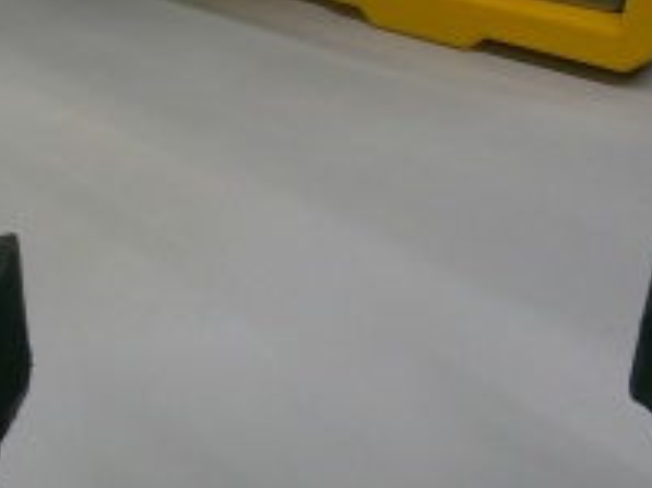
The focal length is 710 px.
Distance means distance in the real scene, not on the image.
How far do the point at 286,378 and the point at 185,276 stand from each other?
0.052 m

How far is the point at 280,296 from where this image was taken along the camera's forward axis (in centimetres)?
21.3

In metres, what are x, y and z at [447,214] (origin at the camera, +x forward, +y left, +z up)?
(0.239, -0.039, 0.010)

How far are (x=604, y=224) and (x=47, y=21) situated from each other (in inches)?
11.59

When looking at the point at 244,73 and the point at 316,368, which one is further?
the point at 244,73

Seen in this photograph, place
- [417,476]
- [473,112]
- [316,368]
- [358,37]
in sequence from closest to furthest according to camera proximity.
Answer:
[417,476], [316,368], [473,112], [358,37]

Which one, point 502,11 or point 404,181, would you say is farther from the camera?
point 502,11

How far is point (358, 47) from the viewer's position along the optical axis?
329 millimetres

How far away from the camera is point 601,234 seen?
0.230 m

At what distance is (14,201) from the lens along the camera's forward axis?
0.252m

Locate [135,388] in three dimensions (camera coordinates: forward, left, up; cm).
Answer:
(18.9, 5.2, -3.9)

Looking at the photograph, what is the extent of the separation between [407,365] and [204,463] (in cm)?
6.0

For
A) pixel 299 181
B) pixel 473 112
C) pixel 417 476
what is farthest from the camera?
pixel 473 112

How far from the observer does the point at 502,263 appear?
22.1 centimetres

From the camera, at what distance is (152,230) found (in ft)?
0.777

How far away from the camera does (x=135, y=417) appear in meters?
0.182

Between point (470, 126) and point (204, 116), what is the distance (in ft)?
0.346

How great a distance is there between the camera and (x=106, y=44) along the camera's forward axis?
13.53 inches

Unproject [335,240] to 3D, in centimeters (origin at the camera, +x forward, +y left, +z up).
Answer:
(23.1, -0.3, 0.1)

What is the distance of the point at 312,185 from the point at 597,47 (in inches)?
4.97

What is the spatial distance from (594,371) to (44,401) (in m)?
0.145

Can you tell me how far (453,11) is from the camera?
312mm

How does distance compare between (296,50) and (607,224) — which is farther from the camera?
(296,50)
